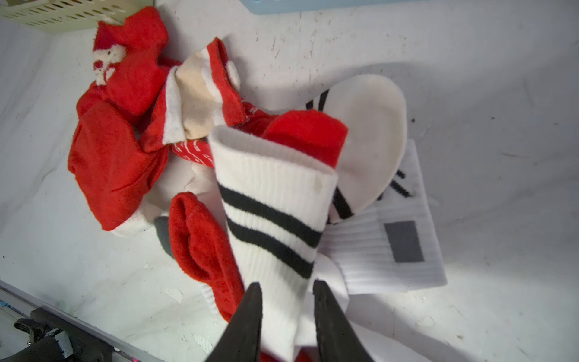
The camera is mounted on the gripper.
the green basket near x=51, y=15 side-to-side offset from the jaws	Left 24 cm
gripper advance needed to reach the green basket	18 cm
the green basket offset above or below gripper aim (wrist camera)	Up 13 cm
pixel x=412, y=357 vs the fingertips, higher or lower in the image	Lower
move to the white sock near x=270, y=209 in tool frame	Left 1 cm, then up 3 cm, then forward 1 cm
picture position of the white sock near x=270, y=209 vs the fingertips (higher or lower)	Higher
